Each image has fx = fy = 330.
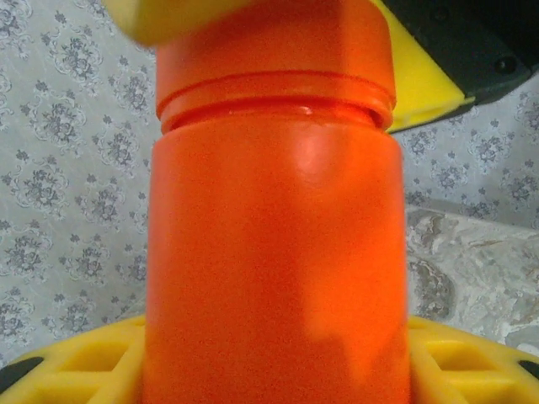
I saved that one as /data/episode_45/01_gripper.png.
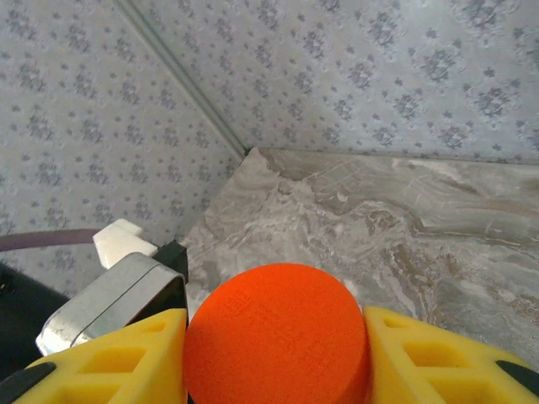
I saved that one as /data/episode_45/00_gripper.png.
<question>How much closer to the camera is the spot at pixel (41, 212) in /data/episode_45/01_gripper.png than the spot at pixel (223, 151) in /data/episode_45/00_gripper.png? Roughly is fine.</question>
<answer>18 inches.</answer>
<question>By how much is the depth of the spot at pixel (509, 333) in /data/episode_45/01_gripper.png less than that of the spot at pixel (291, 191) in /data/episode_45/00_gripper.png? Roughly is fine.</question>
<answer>12 inches.</answer>
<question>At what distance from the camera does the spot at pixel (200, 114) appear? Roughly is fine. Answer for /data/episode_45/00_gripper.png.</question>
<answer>~33 inches.</answer>
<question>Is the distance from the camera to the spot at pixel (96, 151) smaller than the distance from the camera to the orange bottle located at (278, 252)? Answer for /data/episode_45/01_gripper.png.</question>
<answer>No.</answer>
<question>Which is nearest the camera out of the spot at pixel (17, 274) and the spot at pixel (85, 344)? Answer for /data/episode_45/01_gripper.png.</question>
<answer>The spot at pixel (85, 344).</answer>
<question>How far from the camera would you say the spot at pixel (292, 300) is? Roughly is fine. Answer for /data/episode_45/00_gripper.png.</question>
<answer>~4 inches.</answer>
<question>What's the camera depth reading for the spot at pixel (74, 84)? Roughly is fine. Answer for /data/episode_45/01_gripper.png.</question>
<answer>~17 inches.</answer>
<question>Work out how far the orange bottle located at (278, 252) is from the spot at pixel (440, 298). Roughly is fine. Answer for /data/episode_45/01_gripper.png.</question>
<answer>~19 inches.</answer>
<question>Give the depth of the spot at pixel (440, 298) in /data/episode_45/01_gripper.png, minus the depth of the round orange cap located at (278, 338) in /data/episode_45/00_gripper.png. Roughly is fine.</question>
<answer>14 inches.</answer>
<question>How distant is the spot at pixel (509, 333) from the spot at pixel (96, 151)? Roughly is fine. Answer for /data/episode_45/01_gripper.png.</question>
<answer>~23 inches.</answer>
